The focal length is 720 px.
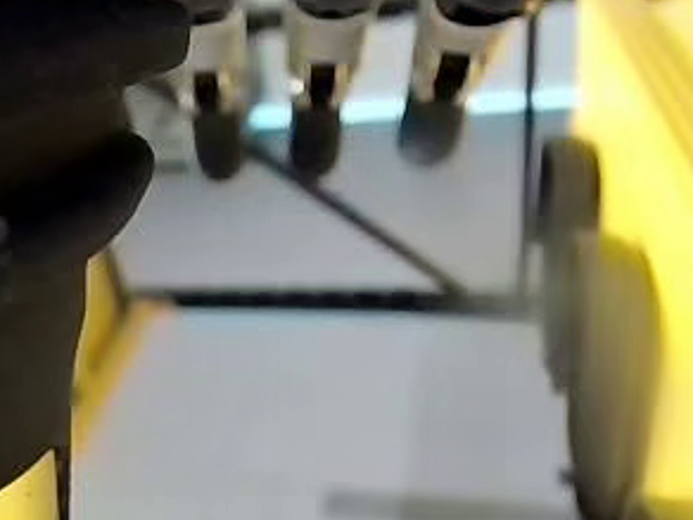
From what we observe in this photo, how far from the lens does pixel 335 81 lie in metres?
0.168

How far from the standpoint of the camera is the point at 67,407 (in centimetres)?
7.2

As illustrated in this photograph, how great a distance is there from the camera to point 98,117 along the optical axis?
6.4 cm

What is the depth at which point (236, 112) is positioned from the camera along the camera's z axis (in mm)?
177

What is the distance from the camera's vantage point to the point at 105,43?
58 mm

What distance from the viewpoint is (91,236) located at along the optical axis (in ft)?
0.199

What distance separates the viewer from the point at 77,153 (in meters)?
0.061

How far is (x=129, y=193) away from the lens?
0.217ft
